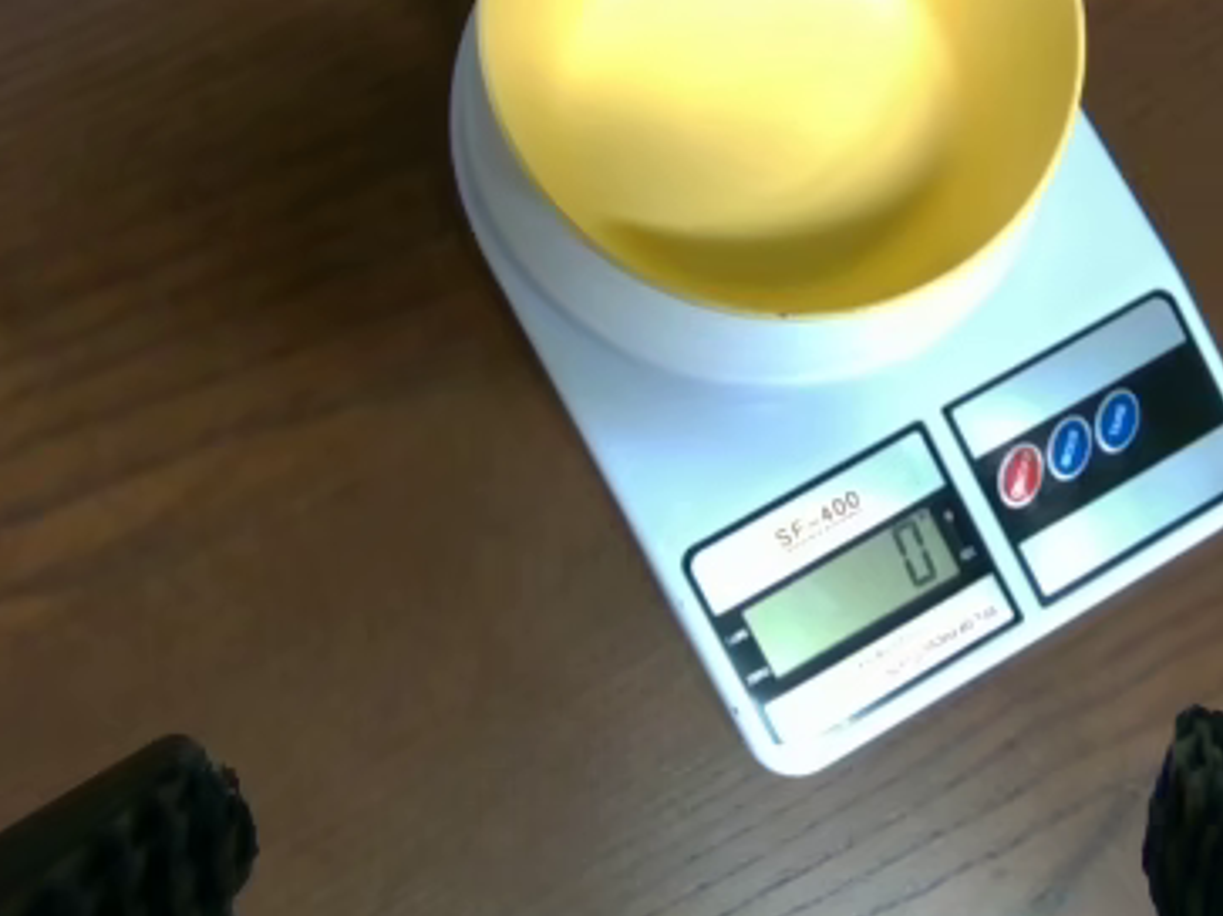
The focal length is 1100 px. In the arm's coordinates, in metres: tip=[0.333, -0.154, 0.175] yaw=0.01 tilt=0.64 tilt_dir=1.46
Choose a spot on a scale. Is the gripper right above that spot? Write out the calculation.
Scale: pixel (961, 530)
Going straight down, the gripper lands at: (630, 675)
Gap right in the image ≈ 0.079 m
Gap up in the image ≈ 0.035 m
Image right, in the arm's axes = (cos(yaw), sin(yaw)) = (cos(0.01), sin(0.01)) = (1.000, 0.010)
Image up, in the arm's axes = (-sin(yaw), cos(yaw)) = (-0.010, 1.000)
Move = gap right · image right + gap up · image up = 0.079 · (1.000, 0.010) + 0.035 · (-0.010, 1.000) = (0.079, 0.036) m
Goal = tip + move = (0.333, -0.154) + (0.079, 0.036) = (0.412, -0.118) m
Distance to move = √(0.079² + 0.036²) = 0.087 m
Lined up (within 0.02 m)? 0.087 ≥ 0.02, so no
